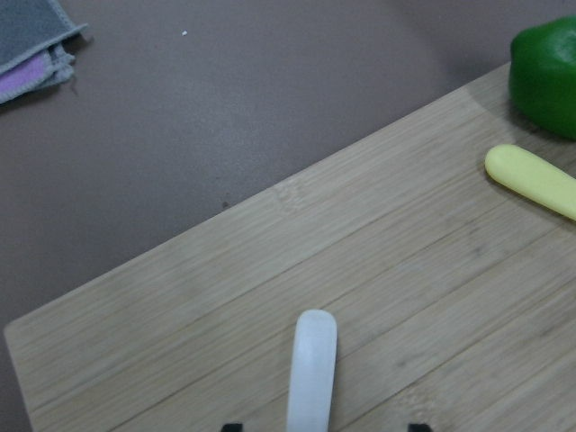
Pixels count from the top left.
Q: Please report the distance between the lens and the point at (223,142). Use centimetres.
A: Roughly 23.4 cm
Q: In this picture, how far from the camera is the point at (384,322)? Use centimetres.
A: Roughly 18.1 cm
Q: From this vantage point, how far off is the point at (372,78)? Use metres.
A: Roughly 0.247 m
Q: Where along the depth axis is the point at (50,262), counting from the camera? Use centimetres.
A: Roughly 21.0 cm
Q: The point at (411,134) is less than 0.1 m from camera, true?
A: No
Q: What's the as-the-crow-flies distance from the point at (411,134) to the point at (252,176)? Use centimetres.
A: Roughly 8.6 cm
